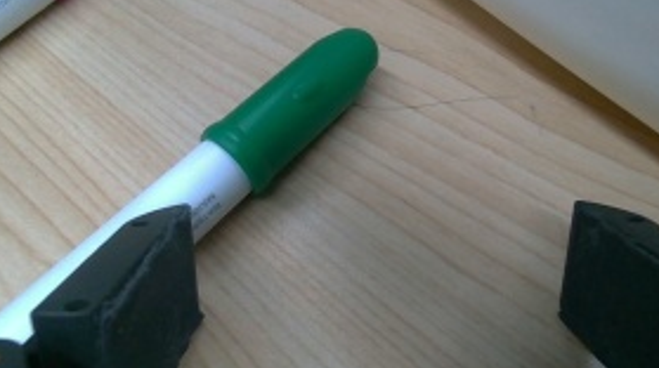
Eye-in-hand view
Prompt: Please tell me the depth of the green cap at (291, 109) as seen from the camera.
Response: ~4.4 in

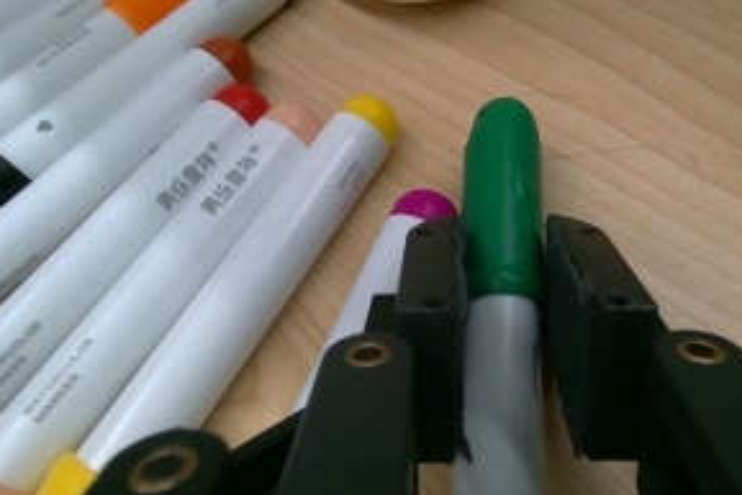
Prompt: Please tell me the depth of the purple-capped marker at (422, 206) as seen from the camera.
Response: ~4.3 in

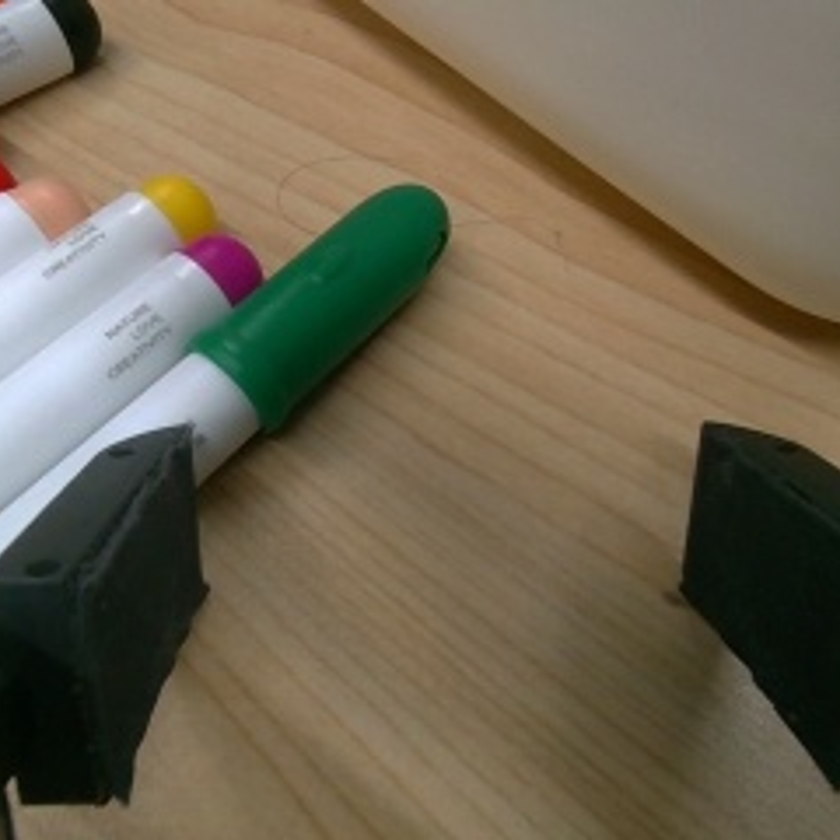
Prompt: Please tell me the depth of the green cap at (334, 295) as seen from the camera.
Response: ~4.5 in

